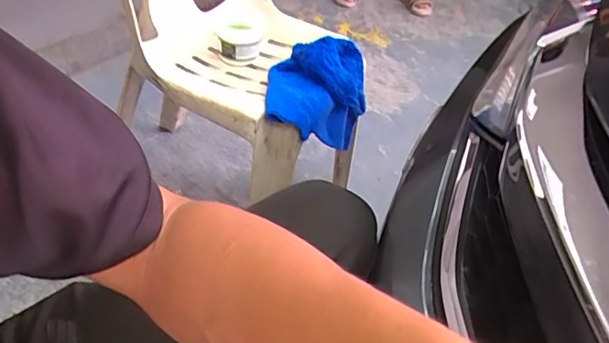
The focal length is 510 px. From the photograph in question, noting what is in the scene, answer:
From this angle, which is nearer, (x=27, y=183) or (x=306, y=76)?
(x=27, y=183)

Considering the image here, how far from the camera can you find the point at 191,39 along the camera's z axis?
3.238 feet

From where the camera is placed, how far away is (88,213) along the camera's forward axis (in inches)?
9.78

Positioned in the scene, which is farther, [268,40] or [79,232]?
[268,40]

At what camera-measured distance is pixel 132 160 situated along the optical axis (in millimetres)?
287

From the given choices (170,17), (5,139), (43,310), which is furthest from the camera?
(170,17)

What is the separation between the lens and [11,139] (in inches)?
8.88

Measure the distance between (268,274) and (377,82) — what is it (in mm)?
1596

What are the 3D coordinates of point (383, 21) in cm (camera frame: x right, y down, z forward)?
(39.4, -74.2, 255.2)

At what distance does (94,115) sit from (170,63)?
68.6 centimetres

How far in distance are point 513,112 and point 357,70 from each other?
20.66 inches

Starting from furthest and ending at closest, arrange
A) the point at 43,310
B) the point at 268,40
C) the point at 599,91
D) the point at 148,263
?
the point at 268,40
the point at 43,310
the point at 599,91
the point at 148,263

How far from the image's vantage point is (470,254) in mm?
516

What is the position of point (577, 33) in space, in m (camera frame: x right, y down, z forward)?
(0.245, -0.123, 0.461)

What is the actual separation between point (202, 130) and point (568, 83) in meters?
1.077

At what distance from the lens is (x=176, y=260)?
283 mm

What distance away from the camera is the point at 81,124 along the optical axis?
0.273 m

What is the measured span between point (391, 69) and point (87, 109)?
1.769m

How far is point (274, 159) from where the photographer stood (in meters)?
0.880

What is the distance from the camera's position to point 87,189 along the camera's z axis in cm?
25.4

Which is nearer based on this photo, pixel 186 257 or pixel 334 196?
pixel 186 257

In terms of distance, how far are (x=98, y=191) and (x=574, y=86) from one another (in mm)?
372

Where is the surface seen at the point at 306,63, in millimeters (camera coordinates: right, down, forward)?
(3, -192, 916)
